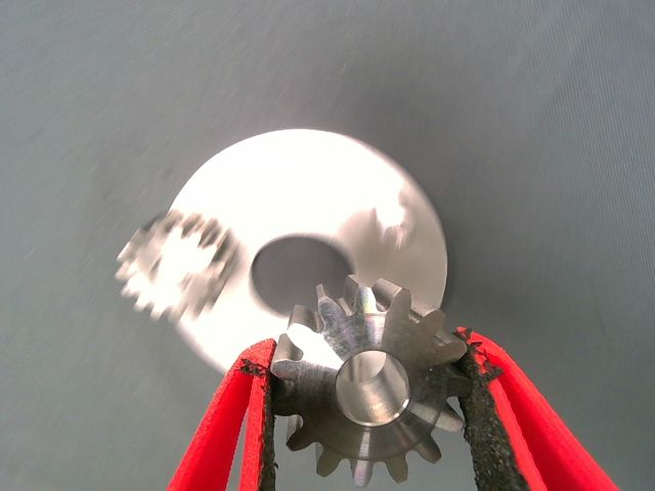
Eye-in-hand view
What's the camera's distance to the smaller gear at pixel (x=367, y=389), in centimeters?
8.4 cm.
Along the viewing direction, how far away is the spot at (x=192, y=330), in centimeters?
19.4 cm.
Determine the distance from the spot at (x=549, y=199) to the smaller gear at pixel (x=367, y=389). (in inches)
5.5 in.
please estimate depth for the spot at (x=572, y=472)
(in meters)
0.061 m.
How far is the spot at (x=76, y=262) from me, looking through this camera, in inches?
6.9 in.
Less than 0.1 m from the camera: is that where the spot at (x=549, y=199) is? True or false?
False.
